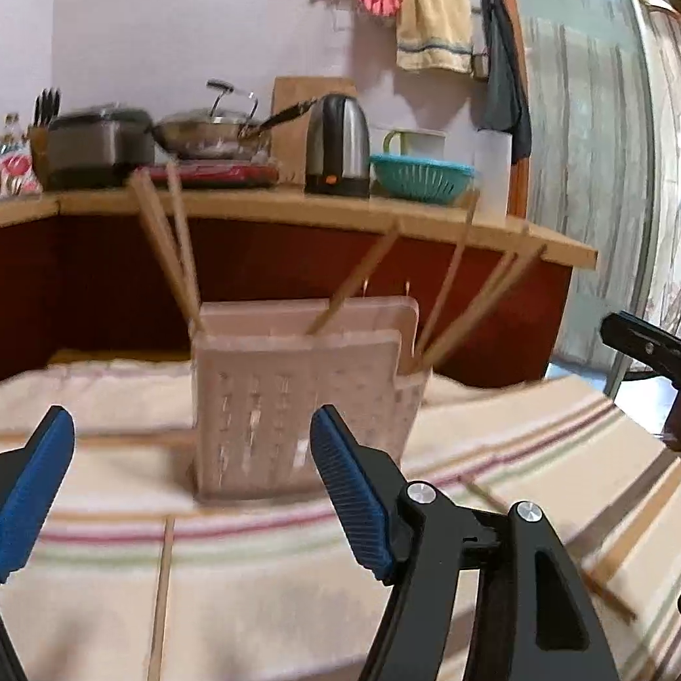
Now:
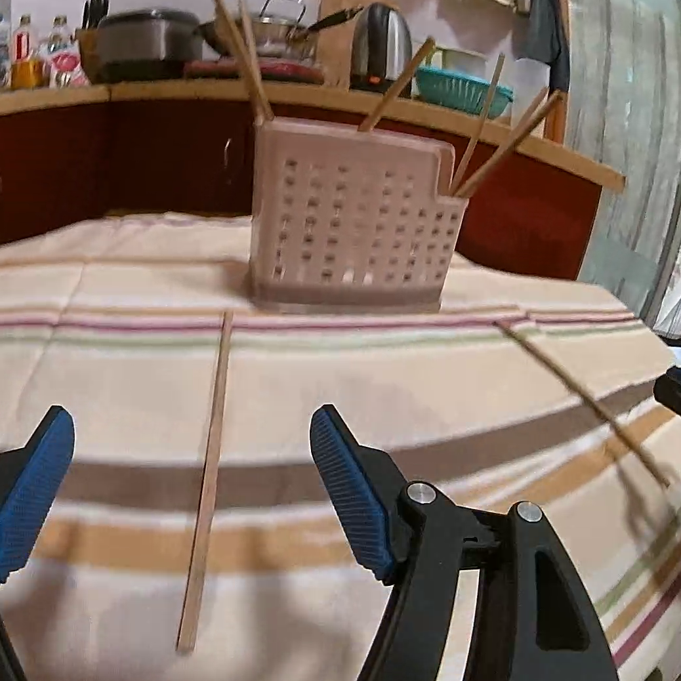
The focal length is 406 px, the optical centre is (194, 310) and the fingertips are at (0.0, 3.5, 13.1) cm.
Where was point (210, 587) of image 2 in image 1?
out of view
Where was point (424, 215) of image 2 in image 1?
[381, 401]
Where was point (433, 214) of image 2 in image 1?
[392, 397]
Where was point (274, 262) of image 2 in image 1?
[215, 471]
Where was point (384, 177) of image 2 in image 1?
[334, 375]
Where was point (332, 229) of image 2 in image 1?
[277, 434]
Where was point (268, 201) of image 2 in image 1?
[203, 414]
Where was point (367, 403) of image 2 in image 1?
[312, 616]
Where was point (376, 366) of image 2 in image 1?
[324, 570]
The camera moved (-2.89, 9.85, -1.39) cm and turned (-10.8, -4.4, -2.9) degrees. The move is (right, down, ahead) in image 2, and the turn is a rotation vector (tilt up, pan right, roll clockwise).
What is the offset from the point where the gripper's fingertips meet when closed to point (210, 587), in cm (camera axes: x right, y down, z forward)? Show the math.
Same point in image 1: out of view, so can't triangulate
Depth ≈ 13.8 cm
Right of the camera ≈ 0.7 cm
Down from the camera ≈ 11.4 cm
From the fingertips = (right, down, depth) − fingertips = (0.7, 11.4, 13.8) − (0.0, 3.5, 13.1) = (0.7, 7.9, 0.7) cm
Between the fingers? no
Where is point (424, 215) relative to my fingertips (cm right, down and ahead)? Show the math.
Same point in image 1: (381, 401)
Lens distortion: too large to triangulate
Depth ≈ 27.9 cm
Right of the camera ≈ 18.3 cm
Down from the camera ≈ -7.6 cm
From the fingertips = (right, down, depth) − fingertips = (18.3, -7.6, 27.9) − (0.0, 3.5, 13.1) = (18.3, -11.1, 14.8) cm
Between the fingers? no
